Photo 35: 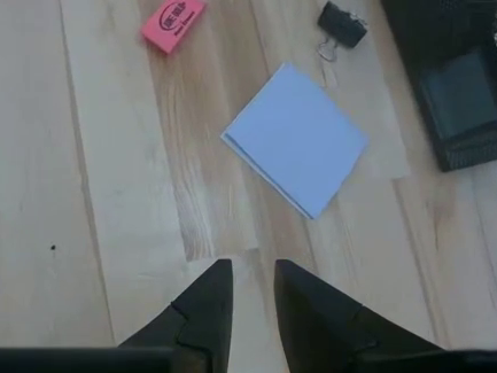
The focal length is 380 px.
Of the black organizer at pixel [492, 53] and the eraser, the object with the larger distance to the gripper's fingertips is the black organizer.
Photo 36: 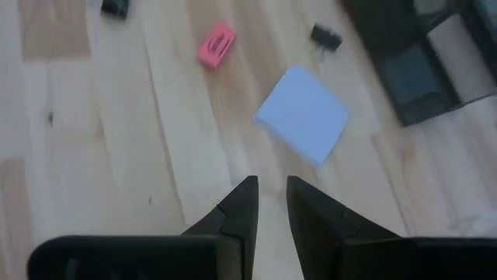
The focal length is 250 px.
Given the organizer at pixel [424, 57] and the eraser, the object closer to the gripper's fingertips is the eraser.
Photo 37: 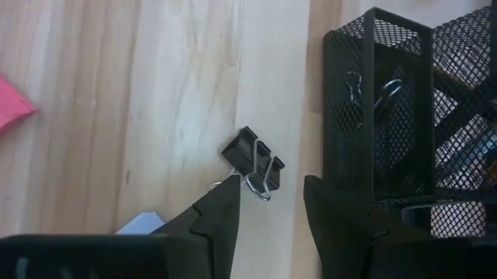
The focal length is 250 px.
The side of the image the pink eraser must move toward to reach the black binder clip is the right.
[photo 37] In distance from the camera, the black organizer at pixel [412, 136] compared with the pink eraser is farther.
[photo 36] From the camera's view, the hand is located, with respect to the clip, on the left.
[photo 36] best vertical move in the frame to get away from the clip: down
